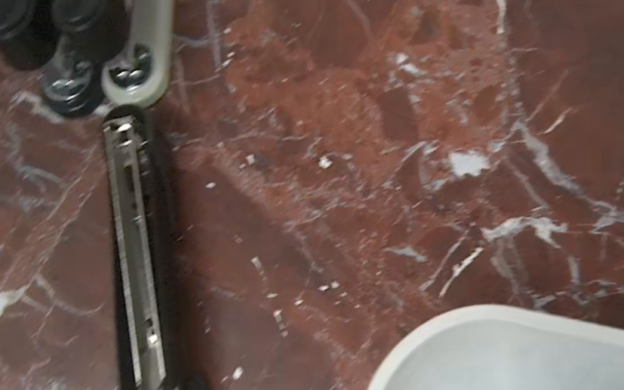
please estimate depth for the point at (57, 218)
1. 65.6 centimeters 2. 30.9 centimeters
2
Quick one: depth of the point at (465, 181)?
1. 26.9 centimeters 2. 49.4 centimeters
1
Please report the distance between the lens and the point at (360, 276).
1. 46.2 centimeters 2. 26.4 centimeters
2
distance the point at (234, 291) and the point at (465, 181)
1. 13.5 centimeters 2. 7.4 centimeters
1
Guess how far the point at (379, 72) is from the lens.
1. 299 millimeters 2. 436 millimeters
1
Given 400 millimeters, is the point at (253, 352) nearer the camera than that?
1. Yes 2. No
1
